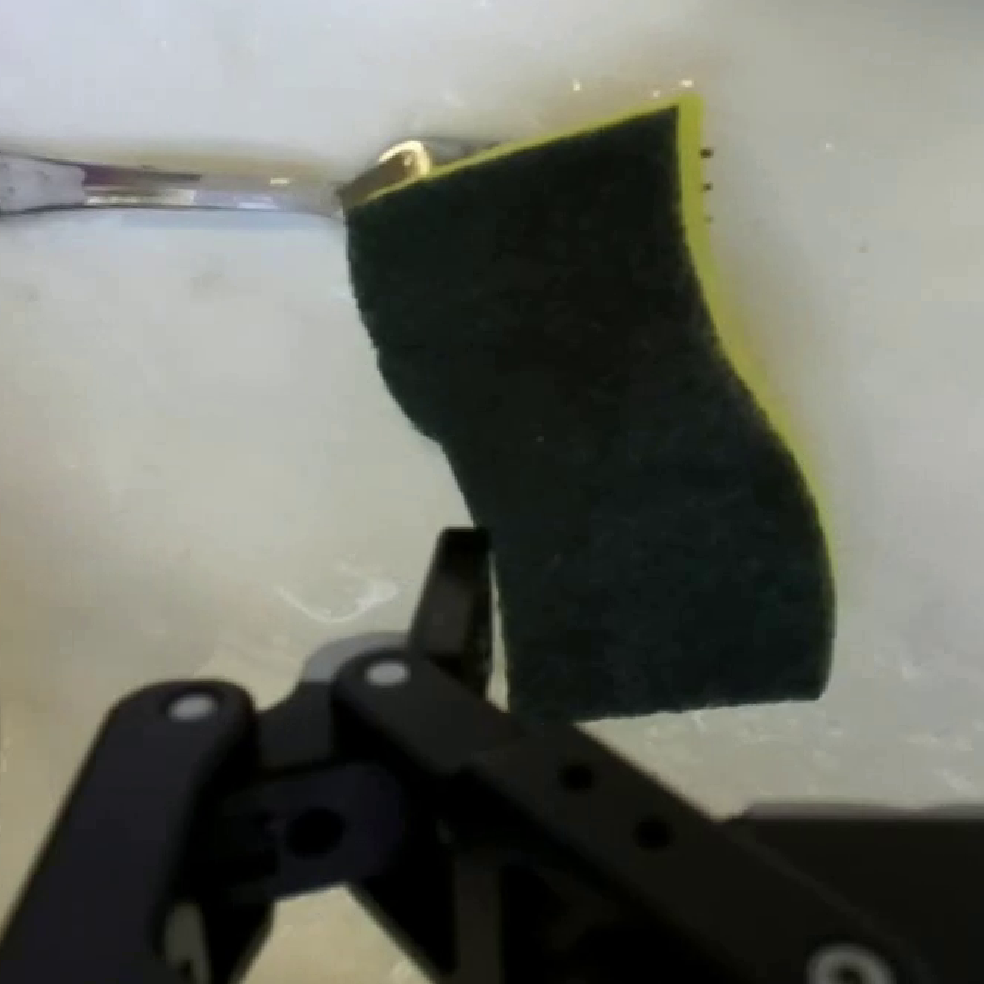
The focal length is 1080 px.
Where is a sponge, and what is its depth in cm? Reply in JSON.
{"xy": [531, 257], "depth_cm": 20.4}
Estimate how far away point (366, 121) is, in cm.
22.9
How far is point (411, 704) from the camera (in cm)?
10.9
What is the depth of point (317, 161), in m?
0.231
